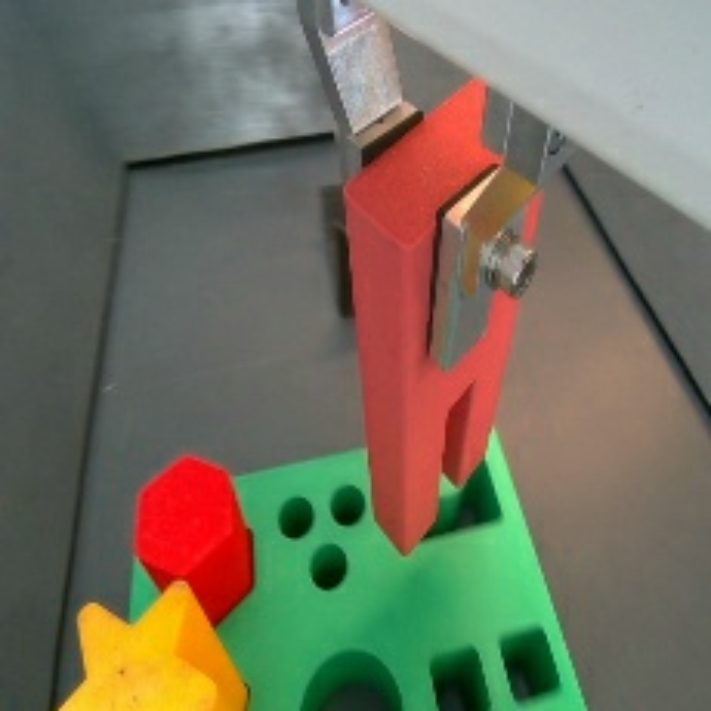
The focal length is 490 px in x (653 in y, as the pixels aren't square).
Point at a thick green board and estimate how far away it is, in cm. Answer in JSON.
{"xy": [462, 635], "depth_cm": 26.2}
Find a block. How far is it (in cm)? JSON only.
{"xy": [190, 527], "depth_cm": 23.2}
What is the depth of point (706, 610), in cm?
32.2
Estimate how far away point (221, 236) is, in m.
0.495
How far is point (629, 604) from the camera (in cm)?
32.3
